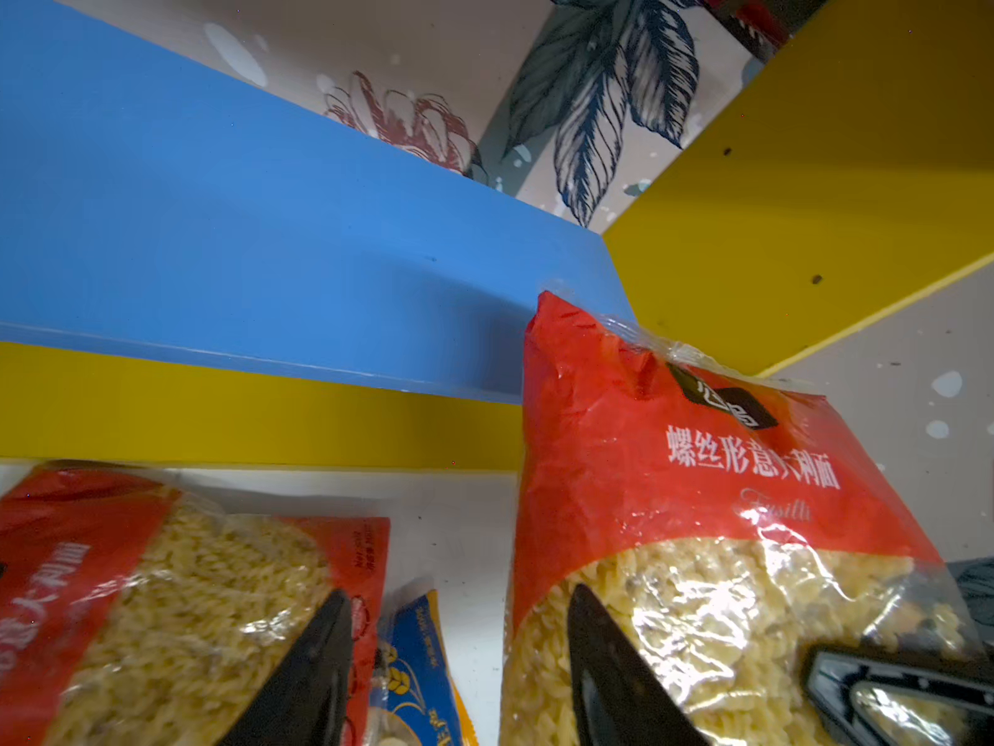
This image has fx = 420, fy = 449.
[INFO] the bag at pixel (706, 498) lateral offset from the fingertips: right 8.5 cm
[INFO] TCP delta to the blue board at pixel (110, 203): left 16.1 cm, up 6.3 cm, forward 14.2 cm
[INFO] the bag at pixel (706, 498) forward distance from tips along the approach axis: 4.6 cm
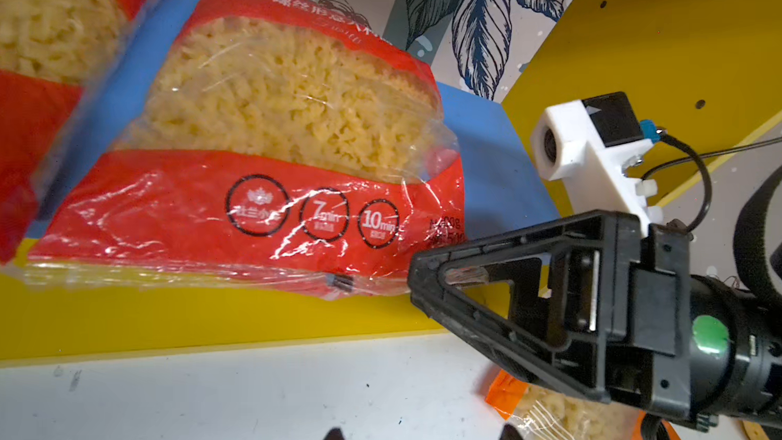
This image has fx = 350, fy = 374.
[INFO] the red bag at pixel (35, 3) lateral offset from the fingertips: left 15.8 cm
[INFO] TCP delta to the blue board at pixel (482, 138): right 6.1 cm, up 1.8 cm, forward 28.2 cm
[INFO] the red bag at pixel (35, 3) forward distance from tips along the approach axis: 10.7 cm
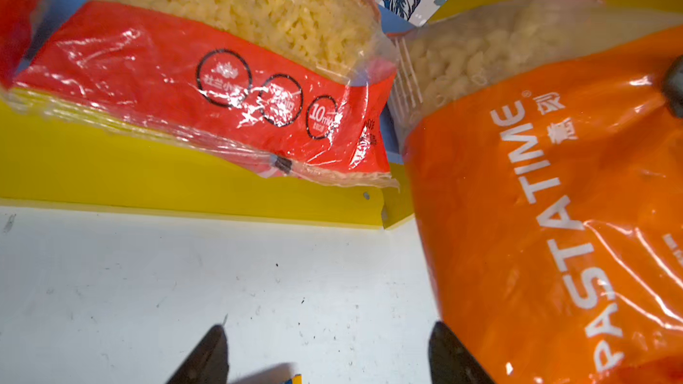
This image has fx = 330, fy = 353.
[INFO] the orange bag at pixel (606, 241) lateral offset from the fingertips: right 12.3 cm
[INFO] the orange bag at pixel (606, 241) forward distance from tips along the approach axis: 4.9 cm
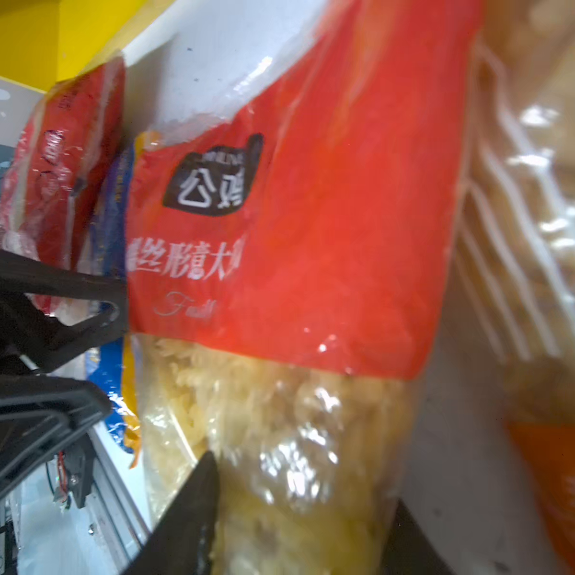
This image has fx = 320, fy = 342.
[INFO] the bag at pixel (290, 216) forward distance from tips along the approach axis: 1.4 cm
